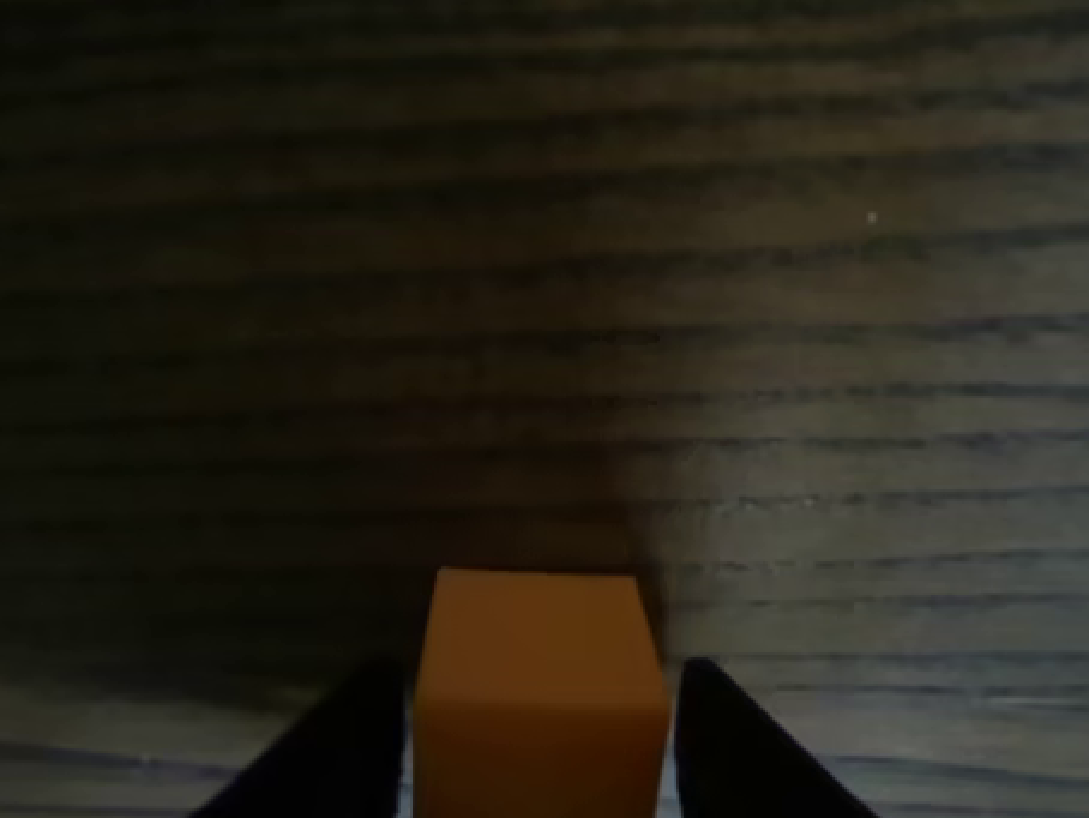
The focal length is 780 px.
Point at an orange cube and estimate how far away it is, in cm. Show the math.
Position in the image: (538, 699)
Edge pixels: (416, 706), (668, 706)
Apparent size = 668 - 416 = 252 px
Physical size ≈ 2.5 cm
Depth = focal length * physical size / apparent size = 780 * 2.5 / 252 = 7.7 cm
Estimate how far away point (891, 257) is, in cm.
9.6
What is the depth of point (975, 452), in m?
0.104
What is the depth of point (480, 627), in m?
0.088
